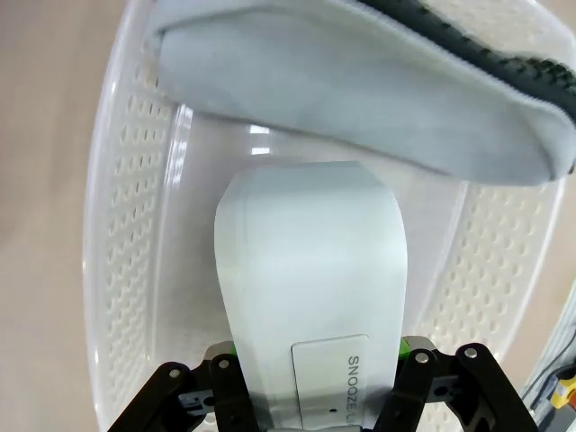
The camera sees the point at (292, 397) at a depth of 9 cm.
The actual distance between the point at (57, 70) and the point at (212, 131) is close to 11 cm.
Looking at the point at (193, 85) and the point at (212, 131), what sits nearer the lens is the point at (193, 85).
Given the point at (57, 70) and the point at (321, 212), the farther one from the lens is the point at (57, 70).
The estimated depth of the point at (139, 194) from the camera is 15 cm.
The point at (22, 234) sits 17 cm from the camera.
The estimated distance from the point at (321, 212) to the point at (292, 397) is 6 cm.
